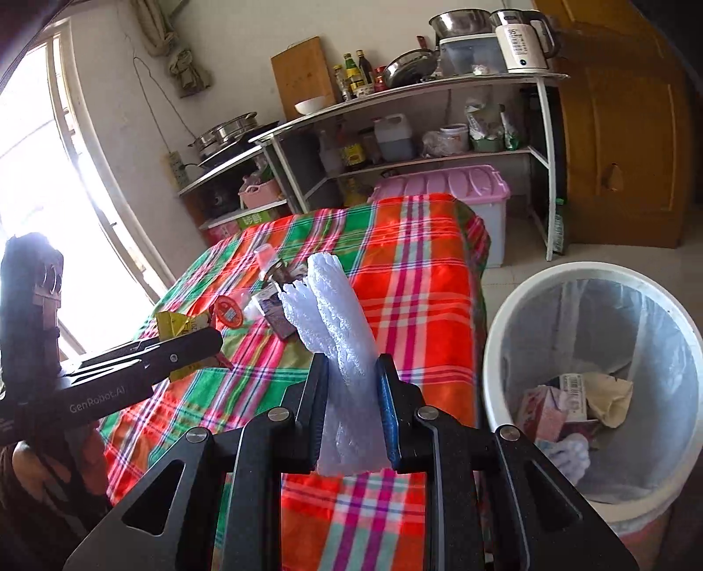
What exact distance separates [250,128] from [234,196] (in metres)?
0.381

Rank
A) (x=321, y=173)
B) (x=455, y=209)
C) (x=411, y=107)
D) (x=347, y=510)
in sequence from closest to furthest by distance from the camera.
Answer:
(x=347, y=510), (x=455, y=209), (x=411, y=107), (x=321, y=173)

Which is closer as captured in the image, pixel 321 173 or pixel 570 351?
pixel 570 351

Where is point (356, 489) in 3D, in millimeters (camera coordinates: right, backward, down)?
(5, -139, 123)

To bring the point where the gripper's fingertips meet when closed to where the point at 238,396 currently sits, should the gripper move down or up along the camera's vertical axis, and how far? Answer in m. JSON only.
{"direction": "down", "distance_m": 0.060}

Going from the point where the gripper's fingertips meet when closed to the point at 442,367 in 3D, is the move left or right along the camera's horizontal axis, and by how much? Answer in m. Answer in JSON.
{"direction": "right", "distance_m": 0.067}

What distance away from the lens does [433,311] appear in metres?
0.230

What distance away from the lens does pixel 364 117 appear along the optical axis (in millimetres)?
1063

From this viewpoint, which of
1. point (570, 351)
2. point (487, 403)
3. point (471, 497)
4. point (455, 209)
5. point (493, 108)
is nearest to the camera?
point (471, 497)

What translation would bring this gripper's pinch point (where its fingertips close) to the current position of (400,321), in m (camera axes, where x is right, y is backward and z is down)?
(0.044, -0.107, -0.014)

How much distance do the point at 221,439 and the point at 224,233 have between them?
1.540 m

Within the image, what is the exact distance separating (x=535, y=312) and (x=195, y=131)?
185.2 centimetres

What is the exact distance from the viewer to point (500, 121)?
0.814m

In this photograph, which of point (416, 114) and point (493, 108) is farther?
point (416, 114)

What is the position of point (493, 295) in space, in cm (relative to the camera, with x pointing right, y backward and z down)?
(50.8, -86.2, 0.1)

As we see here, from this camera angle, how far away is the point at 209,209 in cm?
135.5

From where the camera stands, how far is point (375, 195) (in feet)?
3.409

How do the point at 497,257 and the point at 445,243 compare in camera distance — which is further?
the point at 497,257

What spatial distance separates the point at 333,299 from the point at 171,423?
0.829 ft

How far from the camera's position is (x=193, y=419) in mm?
222

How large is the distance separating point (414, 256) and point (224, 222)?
128.8 centimetres

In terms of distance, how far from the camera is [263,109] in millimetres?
1210

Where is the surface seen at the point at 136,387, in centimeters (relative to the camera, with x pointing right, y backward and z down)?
(-9.6, -8.8, 4.1)

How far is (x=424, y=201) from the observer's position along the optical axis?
1.318 ft

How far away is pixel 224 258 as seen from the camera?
0.524 metres

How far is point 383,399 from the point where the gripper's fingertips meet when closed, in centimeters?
3.7

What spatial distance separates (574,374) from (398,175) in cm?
112.6
